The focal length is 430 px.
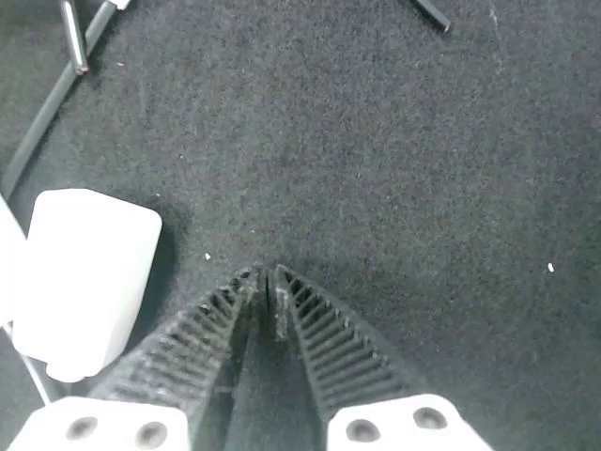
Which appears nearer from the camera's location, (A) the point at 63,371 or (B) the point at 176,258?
(A) the point at 63,371

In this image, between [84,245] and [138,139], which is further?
[138,139]

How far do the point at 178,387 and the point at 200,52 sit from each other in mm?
108

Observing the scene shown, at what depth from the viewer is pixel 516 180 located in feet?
0.454

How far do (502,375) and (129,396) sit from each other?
10.8cm

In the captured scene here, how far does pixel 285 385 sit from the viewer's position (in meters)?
0.133

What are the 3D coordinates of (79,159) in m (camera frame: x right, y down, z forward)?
(-0.072, -0.020, 0.144)

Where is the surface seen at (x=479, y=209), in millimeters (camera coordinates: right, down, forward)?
(60, -3, 138)

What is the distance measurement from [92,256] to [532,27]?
15.5 centimetres

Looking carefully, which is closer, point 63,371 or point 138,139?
point 63,371

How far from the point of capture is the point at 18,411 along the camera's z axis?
0.455 ft

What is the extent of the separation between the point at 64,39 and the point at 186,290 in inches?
3.77

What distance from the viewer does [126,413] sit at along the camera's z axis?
7.5cm

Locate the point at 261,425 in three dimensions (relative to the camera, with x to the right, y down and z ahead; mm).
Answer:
(-10, 64, 134)

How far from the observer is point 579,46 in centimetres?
14.0

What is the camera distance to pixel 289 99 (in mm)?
143

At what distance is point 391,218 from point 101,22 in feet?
0.387

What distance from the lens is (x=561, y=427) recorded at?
0.130m

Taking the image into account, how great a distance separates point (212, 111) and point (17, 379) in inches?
4.27

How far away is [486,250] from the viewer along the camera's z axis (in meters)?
0.138

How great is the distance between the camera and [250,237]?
0.141 m
